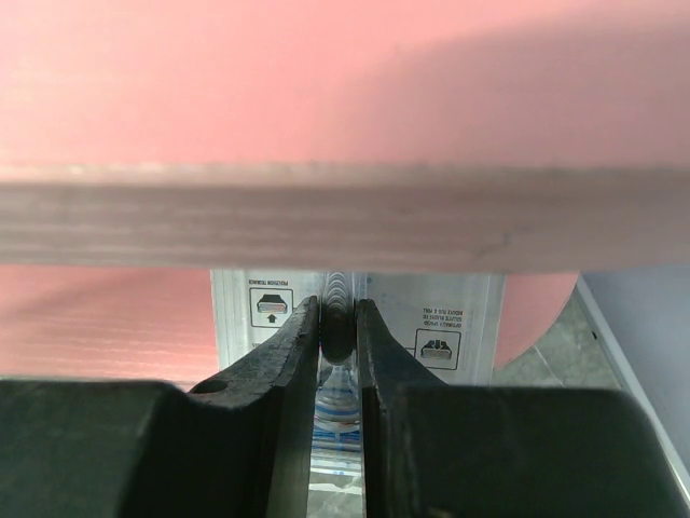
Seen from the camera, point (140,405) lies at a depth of 3.3 cm.
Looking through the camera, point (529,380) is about 36.2 cm away.
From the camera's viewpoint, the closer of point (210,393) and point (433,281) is point (210,393).
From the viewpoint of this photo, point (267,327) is 16.0 cm away.
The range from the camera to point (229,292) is 15.7 cm.
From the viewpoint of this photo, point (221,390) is 7.2 cm away.
